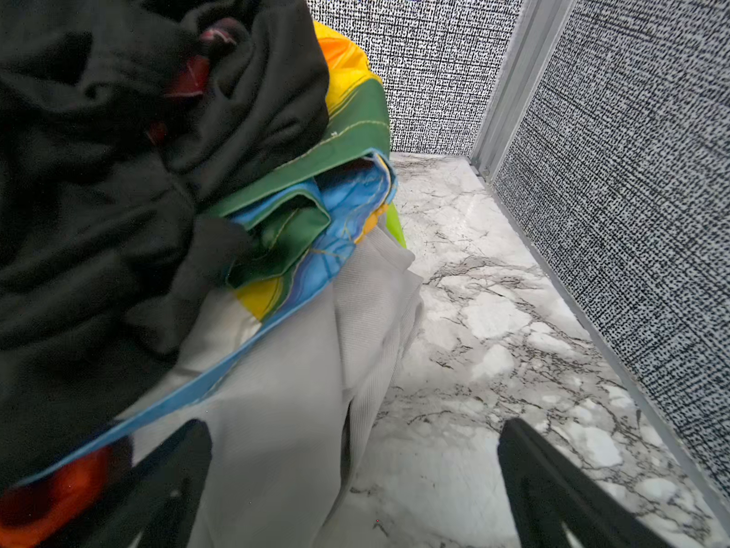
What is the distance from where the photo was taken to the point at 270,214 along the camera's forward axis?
4.52 inches

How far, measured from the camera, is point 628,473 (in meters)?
0.190

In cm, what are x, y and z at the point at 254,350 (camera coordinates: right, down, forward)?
(-3.9, 2.5, 10.7)

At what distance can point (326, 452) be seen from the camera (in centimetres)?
12.2

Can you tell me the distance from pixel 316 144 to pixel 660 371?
1.109 feet

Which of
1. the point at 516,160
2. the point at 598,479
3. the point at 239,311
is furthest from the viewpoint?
the point at 516,160

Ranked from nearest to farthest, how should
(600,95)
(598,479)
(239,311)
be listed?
(239,311)
(598,479)
(600,95)

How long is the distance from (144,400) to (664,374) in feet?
1.215

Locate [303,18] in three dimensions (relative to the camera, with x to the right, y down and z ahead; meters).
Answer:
(-0.024, -0.091, 0.113)

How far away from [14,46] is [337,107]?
10.8 cm

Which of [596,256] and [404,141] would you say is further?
[404,141]

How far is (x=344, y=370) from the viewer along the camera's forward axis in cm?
14.6

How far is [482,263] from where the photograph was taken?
11.66 inches

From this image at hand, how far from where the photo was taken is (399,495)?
0.540ft

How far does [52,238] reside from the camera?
6.5 centimetres

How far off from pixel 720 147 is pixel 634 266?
0.332ft

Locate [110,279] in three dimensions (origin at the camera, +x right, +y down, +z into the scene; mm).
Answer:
(-58, 1, 68)

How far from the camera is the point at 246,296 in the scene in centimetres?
11.3

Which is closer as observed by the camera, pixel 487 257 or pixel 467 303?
pixel 467 303

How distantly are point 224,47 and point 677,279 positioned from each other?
34.9 cm

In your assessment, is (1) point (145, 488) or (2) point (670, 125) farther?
(2) point (670, 125)

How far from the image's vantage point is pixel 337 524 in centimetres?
15.3

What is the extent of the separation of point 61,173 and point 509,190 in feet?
1.590
